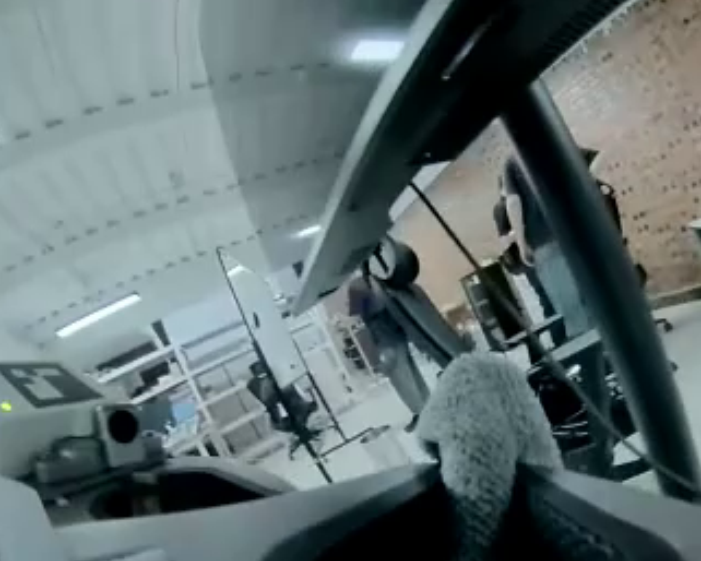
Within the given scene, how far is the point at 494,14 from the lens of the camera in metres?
0.093

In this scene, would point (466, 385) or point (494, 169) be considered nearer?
point (466, 385)

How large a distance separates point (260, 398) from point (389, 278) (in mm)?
3371

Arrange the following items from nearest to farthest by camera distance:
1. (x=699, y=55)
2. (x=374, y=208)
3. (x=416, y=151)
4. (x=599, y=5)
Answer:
1. (x=599, y=5)
2. (x=416, y=151)
3. (x=374, y=208)
4. (x=699, y=55)

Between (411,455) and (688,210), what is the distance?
282.2 cm

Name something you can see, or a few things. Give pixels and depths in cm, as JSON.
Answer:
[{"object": "cloth", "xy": [479, 418], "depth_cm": 8.6}]

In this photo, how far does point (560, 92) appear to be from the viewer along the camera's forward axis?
2.332 metres

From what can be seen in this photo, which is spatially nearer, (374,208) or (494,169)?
(374,208)

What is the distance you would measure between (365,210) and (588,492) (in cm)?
24.0

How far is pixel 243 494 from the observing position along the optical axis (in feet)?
0.539

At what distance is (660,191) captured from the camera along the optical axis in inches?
68.93

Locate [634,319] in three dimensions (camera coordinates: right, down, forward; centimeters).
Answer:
(20.9, 2.9, 18.4)

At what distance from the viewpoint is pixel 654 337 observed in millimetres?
177

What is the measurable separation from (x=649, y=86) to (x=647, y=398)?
286.7cm

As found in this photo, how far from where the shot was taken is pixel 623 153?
1.961 meters

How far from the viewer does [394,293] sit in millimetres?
754

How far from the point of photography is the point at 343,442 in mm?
3059

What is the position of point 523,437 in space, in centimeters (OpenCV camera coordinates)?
(5.0, 4.9, 8.5)
